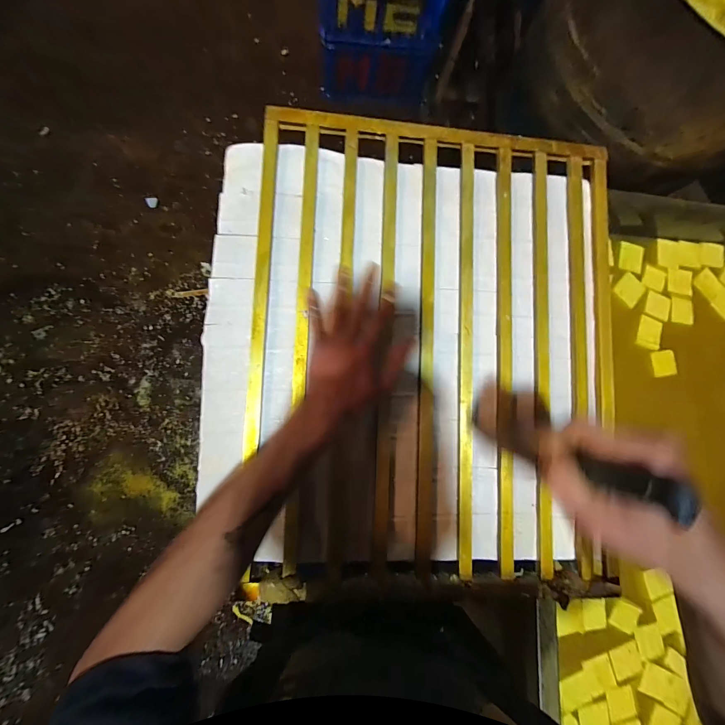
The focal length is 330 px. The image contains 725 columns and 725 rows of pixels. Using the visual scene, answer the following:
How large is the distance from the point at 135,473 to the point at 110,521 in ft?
0.592

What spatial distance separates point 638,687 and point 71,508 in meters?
1.616

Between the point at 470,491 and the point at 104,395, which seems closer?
the point at 470,491

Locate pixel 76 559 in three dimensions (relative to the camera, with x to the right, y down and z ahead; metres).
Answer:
(-0.996, 0.687, 1.158)

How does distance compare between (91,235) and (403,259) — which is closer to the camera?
(403,259)

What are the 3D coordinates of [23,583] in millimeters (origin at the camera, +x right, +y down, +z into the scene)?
(-1126, 735, 1102)

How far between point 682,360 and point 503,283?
1.613 feet

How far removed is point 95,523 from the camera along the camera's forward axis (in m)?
1.191

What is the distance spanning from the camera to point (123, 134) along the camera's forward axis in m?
1.397

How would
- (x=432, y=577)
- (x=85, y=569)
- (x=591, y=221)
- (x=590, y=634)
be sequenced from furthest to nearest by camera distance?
(x=85, y=569) → (x=590, y=634) → (x=591, y=221) → (x=432, y=577)

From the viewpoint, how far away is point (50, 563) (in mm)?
1134

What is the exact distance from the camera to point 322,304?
0.403 meters

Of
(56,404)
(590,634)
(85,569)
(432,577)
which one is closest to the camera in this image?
(432,577)

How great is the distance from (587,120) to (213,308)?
2.740ft

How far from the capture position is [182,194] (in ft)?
4.587

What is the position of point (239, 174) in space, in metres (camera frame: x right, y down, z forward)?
(-0.157, -0.241, 0.424)

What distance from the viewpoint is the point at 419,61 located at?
1.369 metres

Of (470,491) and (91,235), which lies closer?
(470,491)

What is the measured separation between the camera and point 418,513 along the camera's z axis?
1.307 feet

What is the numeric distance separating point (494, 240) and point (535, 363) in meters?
0.173

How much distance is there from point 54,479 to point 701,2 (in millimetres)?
1997

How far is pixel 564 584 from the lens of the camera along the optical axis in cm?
40.2

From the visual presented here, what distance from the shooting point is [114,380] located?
4.092 feet
